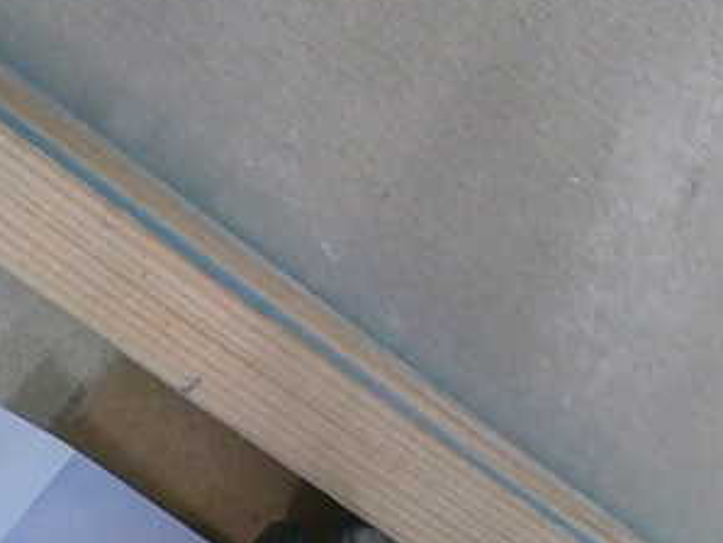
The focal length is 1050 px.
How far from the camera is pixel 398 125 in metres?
0.149

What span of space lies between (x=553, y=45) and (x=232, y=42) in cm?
4.5

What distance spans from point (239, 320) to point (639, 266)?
0.064 meters

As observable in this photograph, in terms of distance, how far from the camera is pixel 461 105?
15.0 centimetres

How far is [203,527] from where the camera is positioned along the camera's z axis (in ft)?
0.488

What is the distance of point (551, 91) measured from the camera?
0.152 m

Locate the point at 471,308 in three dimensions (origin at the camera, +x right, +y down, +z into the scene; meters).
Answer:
(0.016, 0.006, 0.154)

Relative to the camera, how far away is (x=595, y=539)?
15.4 cm

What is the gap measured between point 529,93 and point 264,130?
0.125 ft

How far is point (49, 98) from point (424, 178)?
5.2 centimetres

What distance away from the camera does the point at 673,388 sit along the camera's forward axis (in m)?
0.160

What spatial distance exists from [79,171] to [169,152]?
0.067ft

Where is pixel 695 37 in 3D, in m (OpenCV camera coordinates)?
(0.049, -0.034, 0.155)

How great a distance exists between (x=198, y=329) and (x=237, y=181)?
27 millimetres

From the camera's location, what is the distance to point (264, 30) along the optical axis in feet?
0.475

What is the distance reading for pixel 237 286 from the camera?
0.131m

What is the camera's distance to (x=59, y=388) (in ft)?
0.475

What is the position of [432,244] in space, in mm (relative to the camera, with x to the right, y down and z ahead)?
(10, -4, 152)
